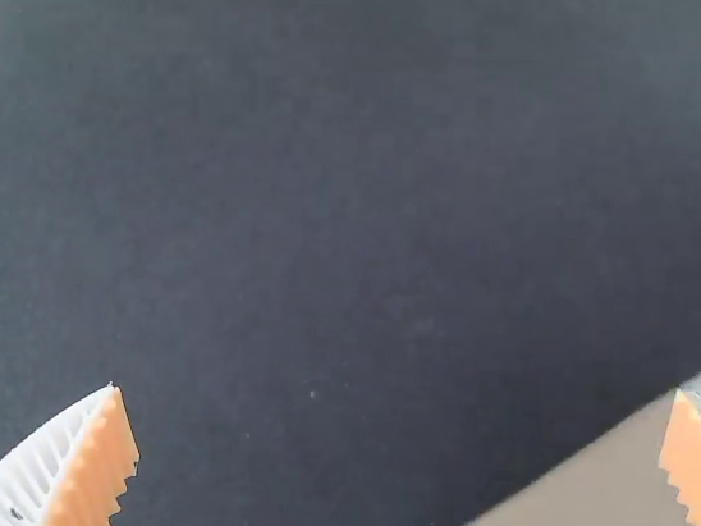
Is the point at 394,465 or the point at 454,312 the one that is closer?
the point at 394,465

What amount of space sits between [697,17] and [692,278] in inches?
8.82

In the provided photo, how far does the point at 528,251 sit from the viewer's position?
339 mm

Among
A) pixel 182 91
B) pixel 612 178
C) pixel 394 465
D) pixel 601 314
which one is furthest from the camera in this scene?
pixel 182 91

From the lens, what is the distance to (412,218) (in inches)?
13.71

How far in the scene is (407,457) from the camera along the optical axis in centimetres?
29.4

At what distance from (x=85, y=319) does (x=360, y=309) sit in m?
0.137

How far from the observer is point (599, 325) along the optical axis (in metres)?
0.320

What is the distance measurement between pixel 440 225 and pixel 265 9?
192 mm

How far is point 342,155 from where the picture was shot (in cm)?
36.7

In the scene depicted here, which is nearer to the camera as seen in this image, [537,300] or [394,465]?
[394,465]

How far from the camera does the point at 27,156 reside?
373mm

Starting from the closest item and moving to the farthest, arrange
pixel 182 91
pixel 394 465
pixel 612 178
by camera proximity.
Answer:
pixel 394 465 < pixel 612 178 < pixel 182 91

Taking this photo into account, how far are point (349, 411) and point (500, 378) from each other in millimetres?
69

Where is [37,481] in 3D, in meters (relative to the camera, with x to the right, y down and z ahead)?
(-0.051, 0.034, 0.096)

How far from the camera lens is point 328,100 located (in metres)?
0.385

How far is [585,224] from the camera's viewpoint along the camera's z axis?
346mm

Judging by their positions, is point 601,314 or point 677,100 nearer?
point 601,314

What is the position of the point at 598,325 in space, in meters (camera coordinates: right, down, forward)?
(0.118, 0.029, 0.321)

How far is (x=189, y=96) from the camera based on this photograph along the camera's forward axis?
0.389 m

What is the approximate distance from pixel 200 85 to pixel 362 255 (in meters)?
0.148

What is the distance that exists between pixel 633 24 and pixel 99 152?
0.350 m

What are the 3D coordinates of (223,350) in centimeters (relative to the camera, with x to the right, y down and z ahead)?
(-5.9, 3.9, 31.8)
